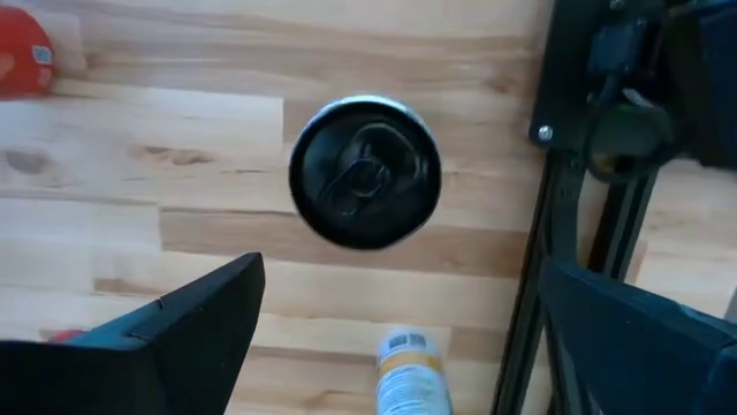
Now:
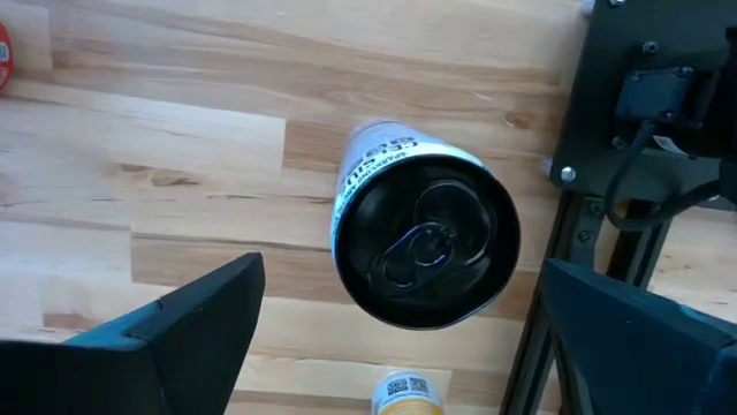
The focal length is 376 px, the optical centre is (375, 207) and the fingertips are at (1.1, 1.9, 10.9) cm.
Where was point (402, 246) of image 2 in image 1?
[343, 181]
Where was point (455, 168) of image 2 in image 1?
[381, 113]
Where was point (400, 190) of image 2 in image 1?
[338, 136]
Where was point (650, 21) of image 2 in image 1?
out of view
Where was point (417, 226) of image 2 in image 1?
[352, 163]
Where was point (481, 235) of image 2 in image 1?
[408, 167]
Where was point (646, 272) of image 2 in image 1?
[634, 226]
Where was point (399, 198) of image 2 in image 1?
[338, 143]
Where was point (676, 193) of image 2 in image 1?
[659, 145]
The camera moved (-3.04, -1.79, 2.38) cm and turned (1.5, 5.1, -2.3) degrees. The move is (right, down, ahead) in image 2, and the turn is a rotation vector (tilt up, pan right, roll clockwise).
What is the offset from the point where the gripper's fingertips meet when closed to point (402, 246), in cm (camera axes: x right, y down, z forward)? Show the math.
Match in image 1: (343, 181)
Lens distortion: small
Corrected for the turn = (343, 181) rotated by (-1.5, -5.1, 2.3) degrees = (310, 189)
Shift in x = 310 − 402 = -92 px
Pixels from centre = 310 − 375 = -65 px
Depth = (focal length × move right − pixels from centre × move ahead) ÷ shift = (376 × (-3.04) − (-65) × 2.38) ÷ (-92) = (-1143.04 − (-154.7)) ÷ (-92) = -988.34 ÷ (-92) = 10.7 cm
Right of the camera = (x − centre x) × depth ÷ focal length = (402 − 375) × 10.7 ÷ 376 = 0.8 cm
Down from the camera = (y − centre y) × depth ÷ focal length = (246 − 207) × 10.7 ÷ 376 = 1.1 cm
From the fingertips = (right, down, depth) − fingertips = (0.8, 1.1, 10.7) − (1.1, 1.9, 10.9) = (-0.3, -0.8, -0.2) cm
Between the fingers? yes
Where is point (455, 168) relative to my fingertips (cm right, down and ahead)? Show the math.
Match in image 1: (381, 113)
Lens distortion: small
Corrected for the turn = (381, 113) rotated by (-1.5, -5.1, 2.3) degrees = (351, 123)
Shift in x = 351 − 455 = -104 px
Pixels from centre = 351 − 375 = -24 px
Depth = (focal length × move right − pixels from centre × move ahead) ÷ shift = (376 × (-3.04) − (-24) × 2.38) ÷ (-104) = (-1143.04 − (-57.12)) ÷ (-104) = -1085.92 ÷ (-104) = 10.4 cm
Right of the camera = (x − centre x) × depth ÷ focal length = (455 − 375) × 10.4 ÷ 376 = 2.2 cm
Down from the camera = (y − centre y) × depth ÷ focal length = (168 − 207) × 10.4 ÷ 376 = -1.1 cm
From the fingertips = (right, down, depth) − fingertips = (2.2, -1.1, 10.4) − (1.1, 1.9, 10.9) = (1.1, -3.0, -0.5) cm
Between the fingers? no
